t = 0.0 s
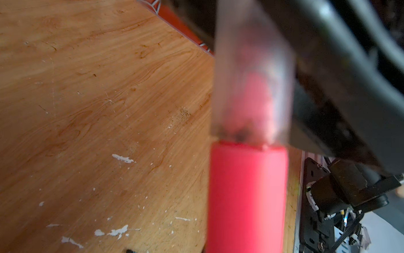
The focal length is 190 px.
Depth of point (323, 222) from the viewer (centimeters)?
33.9 cm
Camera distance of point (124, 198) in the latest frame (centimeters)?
26.3 cm
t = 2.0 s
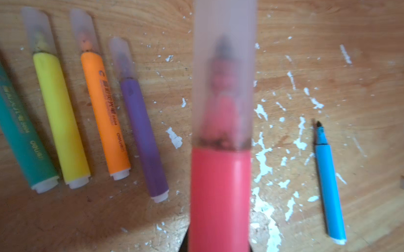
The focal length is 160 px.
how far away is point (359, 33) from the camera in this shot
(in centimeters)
22.9 cm
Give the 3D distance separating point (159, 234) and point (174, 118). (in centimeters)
9.6 cm
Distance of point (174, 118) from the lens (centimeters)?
16.0 cm
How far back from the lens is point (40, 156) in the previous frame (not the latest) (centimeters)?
26.5 cm
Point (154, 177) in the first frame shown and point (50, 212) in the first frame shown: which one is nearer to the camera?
Point (50, 212) in the first frame shown
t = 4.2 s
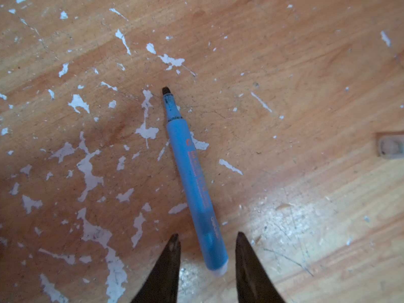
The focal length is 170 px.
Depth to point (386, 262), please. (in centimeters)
11.6 cm
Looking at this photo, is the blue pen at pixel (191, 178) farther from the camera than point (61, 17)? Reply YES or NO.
NO
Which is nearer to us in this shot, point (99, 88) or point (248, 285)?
Point (248, 285)
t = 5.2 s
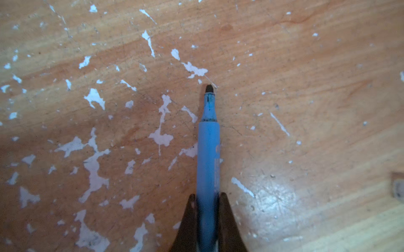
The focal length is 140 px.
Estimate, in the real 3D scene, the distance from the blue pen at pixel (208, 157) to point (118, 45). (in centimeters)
11.0 cm
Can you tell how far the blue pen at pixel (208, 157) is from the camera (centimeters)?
9.0 cm
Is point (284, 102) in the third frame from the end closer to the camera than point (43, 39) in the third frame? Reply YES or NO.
NO
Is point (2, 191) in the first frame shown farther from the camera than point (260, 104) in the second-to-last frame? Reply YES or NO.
YES
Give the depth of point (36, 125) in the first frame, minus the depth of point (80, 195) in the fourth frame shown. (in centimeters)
18.5 cm
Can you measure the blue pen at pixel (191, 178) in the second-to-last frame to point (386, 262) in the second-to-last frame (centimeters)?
14.2 cm
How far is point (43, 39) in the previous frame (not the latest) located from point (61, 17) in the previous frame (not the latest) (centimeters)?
2.2 cm
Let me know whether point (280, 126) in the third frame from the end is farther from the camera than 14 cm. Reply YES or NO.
YES
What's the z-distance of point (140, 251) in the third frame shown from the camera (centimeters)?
12.5 cm
